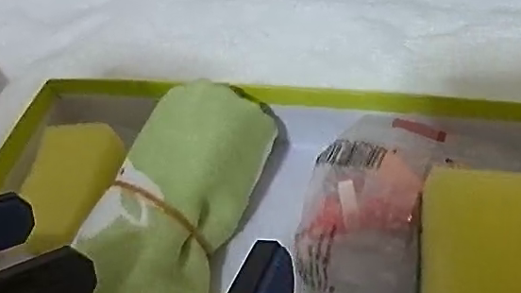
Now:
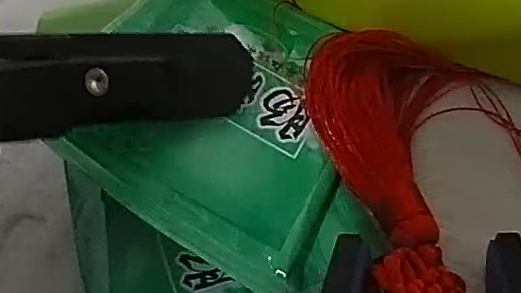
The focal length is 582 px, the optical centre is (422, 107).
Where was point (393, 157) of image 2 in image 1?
out of view
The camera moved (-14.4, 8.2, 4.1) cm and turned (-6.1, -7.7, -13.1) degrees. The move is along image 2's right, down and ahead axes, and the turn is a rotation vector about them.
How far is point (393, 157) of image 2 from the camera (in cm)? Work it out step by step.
In image 1: out of view, so can't triangulate
Depth ~ 13.3 cm
